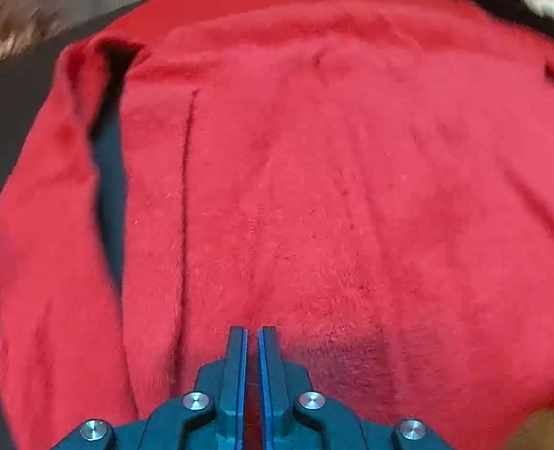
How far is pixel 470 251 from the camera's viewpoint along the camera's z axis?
0.17m

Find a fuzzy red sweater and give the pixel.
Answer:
(342, 175)

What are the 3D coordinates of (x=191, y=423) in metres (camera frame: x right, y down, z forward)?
(-0.020, 0.047, 0.067)

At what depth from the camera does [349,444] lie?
0.194 feet

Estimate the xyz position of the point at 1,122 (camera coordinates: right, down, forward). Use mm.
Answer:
(-349, -140, 300)

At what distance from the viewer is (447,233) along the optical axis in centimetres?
17.3

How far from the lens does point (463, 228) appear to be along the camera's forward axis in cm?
17.5

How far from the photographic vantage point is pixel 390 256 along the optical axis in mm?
166

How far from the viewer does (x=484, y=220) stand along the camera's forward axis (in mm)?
178

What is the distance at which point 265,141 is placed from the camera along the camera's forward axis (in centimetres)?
20.2

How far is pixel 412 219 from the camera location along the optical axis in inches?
6.90
